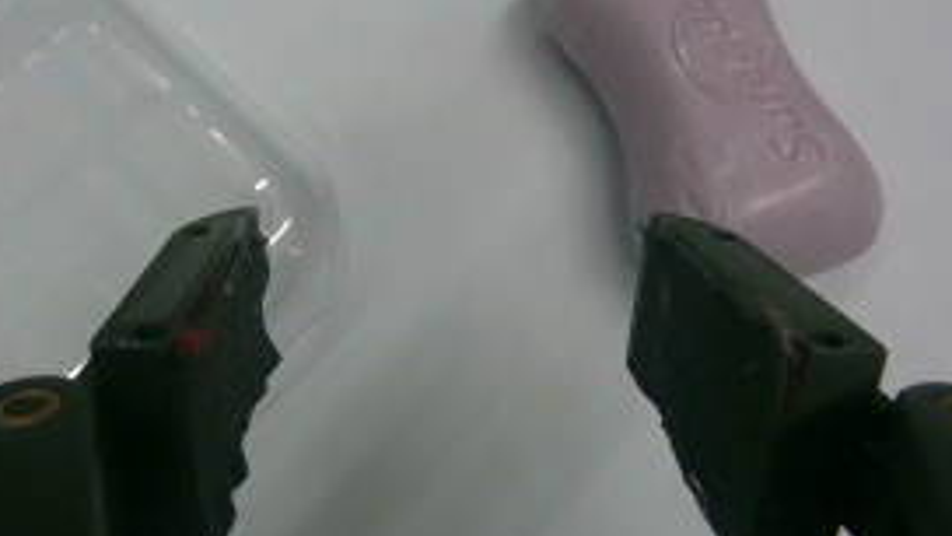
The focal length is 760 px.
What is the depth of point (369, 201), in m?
0.18
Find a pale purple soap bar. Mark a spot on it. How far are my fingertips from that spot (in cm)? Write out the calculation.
Where the fingertips would meet: at (446, 296), depth ≈ 11.4 cm
Pale purple soap bar: at (743, 159), depth ≈ 14.9 cm
Ahead = object depth - fingertip depth = 14.9 - 11.4 = 3.5 cm
Right of the fingertips ≈ 6.2 cm
Down from the fingertips ≈ -2.4 cm
Distance = √(ahead² + right² + down²) = √(3.5² + 6.2² + (-2.4)²) = 7.5 cm
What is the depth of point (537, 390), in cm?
16.7
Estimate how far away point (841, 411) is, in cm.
7.1
